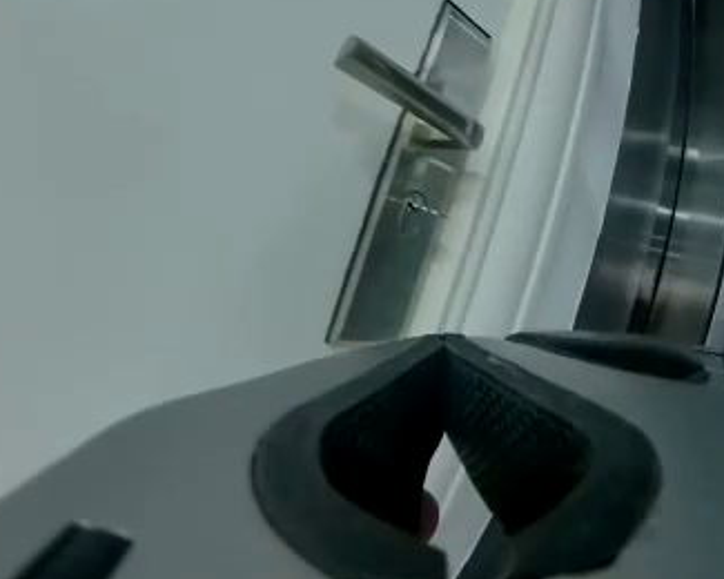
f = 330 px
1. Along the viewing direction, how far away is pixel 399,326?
around 32 cm
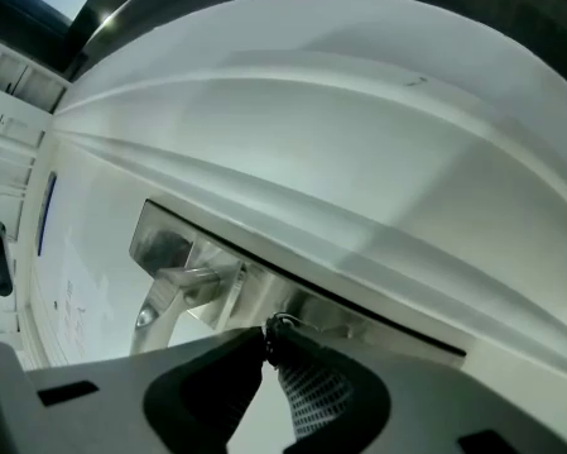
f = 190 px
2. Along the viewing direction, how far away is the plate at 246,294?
around 13 cm
